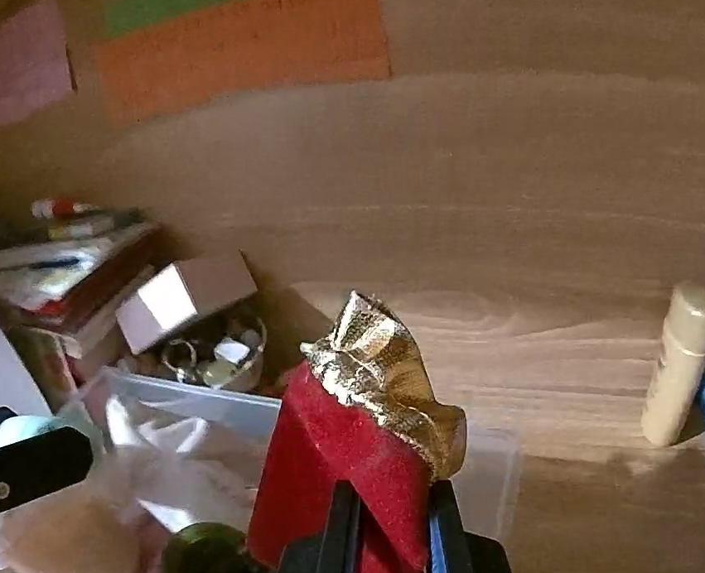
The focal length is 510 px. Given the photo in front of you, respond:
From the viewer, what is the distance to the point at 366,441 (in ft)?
0.354

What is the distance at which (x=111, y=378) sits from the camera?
29.5 cm

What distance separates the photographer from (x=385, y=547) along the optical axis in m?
0.098

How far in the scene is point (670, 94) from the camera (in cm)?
22.1

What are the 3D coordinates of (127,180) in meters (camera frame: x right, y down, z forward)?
(-0.168, -0.084, 0.356)

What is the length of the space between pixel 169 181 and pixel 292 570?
31.8cm

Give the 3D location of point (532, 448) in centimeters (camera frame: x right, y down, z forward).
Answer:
(11.0, 9.7, 28.8)

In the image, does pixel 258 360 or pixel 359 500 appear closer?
pixel 359 500

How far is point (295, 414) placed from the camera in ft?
0.412

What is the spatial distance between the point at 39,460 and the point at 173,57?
26.4 cm

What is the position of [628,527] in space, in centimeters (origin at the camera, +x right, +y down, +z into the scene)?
(14.9, 12.5, 22.3)

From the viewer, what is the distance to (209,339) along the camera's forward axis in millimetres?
333

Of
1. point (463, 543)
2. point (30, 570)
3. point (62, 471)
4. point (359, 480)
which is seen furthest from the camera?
point (30, 570)

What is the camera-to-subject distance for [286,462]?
0.125m

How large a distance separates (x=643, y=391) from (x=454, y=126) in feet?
0.699

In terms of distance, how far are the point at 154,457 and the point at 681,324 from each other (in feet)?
0.889

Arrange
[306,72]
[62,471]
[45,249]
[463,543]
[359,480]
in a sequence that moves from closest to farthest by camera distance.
[463,543] < [359,480] < [62,471] < [306,72] < [45,249]

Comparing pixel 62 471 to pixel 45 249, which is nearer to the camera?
pixel 62 471

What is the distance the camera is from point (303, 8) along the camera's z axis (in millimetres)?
262

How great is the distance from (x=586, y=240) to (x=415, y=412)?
0.213m

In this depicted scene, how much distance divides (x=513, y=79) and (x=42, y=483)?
0.903 feet

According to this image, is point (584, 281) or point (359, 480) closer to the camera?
point (359, 480)

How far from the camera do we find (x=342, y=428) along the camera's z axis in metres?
0.114
